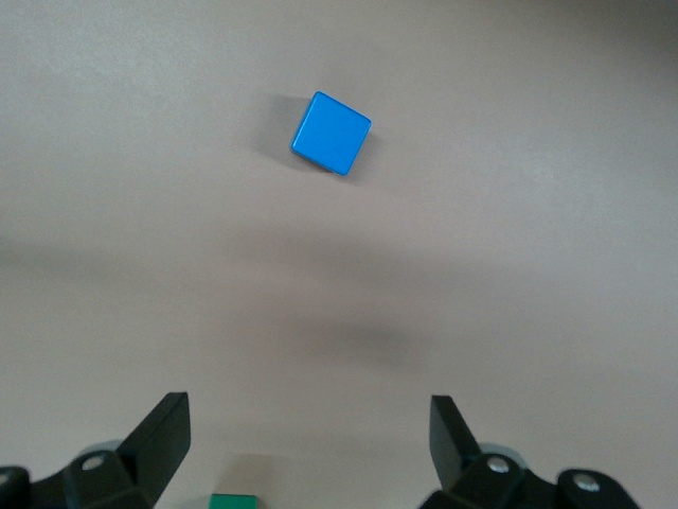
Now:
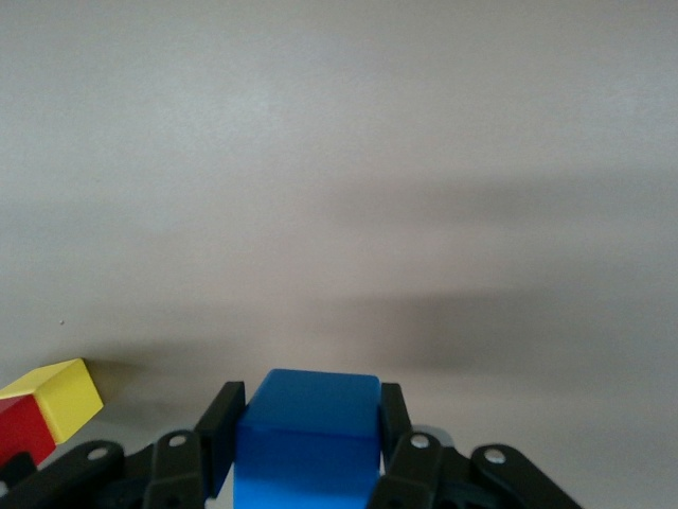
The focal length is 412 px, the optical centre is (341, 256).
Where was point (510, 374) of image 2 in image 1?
[331, 282]
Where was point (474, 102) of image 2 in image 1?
[353, 60]
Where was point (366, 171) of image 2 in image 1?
[259, 83]
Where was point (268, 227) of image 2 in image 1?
[162, 103]
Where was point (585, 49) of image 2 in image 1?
[432, 52]
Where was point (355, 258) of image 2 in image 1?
[232, 153]
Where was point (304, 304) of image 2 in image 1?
[176, 182]
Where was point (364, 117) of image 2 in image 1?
[270, 39]
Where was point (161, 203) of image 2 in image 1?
[58, 44]
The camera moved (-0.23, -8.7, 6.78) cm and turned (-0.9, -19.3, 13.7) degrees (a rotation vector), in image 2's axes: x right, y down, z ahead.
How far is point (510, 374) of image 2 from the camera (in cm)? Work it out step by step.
Match in image 1: (331, 282)
Lens distortion: small
Without the rotation = (331, 282) rotated by (0.9, 19.3, -13.7) degrees = (479, 261)
Shift in y = 261 − 374 = -113 px
Pixels from centre = 261 − 256 = 5 px
Depth = (focal length × move down − pixels from centre × move ahead) ÷ shift = (412 × (-8.7) − 5 × 6.78) ÷ (-113) = (-3584.4 − 33.9) ÷ (-113) = -3618.3 ÷ (-113) = 32.0 cm
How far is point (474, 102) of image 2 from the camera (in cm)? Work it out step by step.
Match in image 1: (353, 60)
Lens distortion: small
Without the rotation = (353, 60) rotated by (0.9, 19.3, -13.7) degrees = (446, 28)
Shift in y = 28 − 102 = -74 px
Pixels from centre = 28 − 256 = -228 px
Depth = (focal length × move down − pixels from centre × move ahead) ÷ shift = (412 × (-8.7) − (-228) × 6.78) ÷ (-74) = (-3584.4 − (-1545.84)) ÷ (-74) = -2038.56 ÷ (-74) = 27.5 cm
